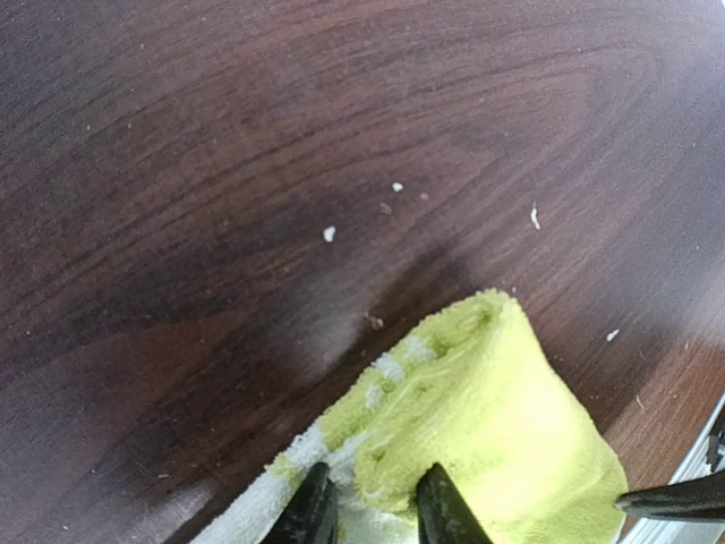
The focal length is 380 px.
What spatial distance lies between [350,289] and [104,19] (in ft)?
0.314

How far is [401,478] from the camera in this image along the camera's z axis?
7.7cm

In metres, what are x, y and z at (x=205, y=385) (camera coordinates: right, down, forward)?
(-0.040, 0.025, 0.084)

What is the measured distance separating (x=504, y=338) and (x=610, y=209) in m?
0.089

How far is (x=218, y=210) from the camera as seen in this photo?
0.081 meters

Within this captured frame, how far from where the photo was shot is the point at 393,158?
0.094 meters

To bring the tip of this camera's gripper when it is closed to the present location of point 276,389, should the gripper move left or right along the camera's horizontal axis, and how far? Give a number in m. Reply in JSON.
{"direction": "left", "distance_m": 0.025}

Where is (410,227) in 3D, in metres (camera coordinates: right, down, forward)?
(0.010, -0.015, 0.098)

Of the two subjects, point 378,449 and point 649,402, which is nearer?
point 378,449

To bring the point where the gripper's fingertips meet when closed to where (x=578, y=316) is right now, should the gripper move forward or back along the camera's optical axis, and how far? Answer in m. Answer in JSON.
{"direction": "forward", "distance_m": 0.034}

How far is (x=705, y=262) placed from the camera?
0.172 m

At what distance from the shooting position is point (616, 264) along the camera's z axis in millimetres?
133

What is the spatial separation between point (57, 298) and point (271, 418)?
6.2 centimetres

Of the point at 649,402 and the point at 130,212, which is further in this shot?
the point at 649,402

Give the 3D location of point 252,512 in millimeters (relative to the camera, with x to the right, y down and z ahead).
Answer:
(-32, 62, 87)

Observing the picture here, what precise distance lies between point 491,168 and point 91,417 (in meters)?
0.129

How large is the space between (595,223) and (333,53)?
10.8 cm

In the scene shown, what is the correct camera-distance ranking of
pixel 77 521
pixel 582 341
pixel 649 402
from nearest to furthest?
pixel 77 521, pixel 582 341, pixel 649 402

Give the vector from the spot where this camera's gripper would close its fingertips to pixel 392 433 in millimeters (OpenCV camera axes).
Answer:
(4, -18, -10)

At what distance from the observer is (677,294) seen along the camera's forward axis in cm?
15.9

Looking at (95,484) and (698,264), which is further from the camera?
(698,264)

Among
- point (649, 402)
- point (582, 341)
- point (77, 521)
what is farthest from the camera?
point (649, 402)

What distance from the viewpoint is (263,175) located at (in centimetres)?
8.4

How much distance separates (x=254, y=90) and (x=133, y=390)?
78 millimetres

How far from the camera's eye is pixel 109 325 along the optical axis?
74mm

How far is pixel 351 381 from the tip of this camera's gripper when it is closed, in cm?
2.8

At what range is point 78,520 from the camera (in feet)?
0.239
